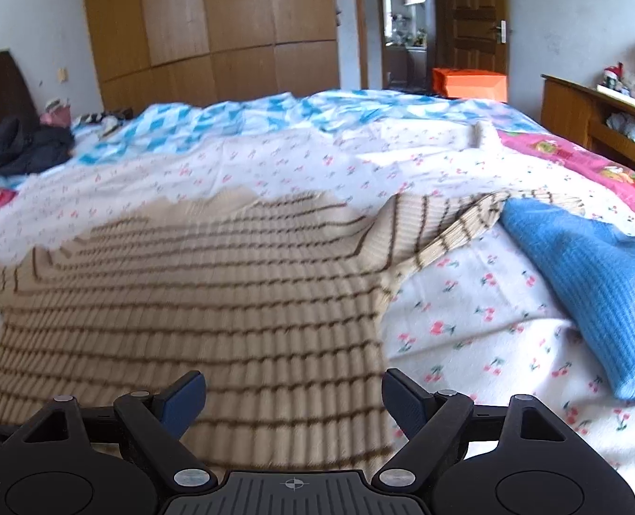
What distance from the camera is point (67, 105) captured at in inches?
51.46

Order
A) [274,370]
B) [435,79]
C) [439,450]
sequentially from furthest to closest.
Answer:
1. [435,79]
2. [274,370]
3. [439,450]

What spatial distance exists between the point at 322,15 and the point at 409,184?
214.5cm

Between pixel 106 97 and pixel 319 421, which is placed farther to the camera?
pixel 106 97

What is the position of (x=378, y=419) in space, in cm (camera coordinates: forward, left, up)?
(17.4, -3.5, -8.7)

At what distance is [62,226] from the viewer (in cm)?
44.9

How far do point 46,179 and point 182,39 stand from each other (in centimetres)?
175.4

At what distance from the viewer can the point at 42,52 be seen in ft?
4.03

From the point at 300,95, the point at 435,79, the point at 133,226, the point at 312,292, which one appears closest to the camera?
the point at 312,292

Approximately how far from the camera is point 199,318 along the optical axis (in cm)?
26.0

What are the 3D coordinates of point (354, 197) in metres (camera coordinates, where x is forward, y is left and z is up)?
(0.434, -0.047, 0.075)

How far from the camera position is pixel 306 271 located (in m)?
0.30

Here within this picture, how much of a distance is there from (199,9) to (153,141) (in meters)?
1.66

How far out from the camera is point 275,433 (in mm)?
177

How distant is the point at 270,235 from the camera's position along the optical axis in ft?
1.17

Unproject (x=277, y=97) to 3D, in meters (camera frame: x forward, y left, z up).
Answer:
(1.194, 0.140, 0.594)

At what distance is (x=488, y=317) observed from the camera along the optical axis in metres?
0.23

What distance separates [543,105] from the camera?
131.3cm

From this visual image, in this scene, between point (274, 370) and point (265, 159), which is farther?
point (265, 159)

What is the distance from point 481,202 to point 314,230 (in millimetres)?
173

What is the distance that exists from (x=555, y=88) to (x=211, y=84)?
2.02 meters

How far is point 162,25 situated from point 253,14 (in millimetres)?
602

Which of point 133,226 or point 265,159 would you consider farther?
point 265,159
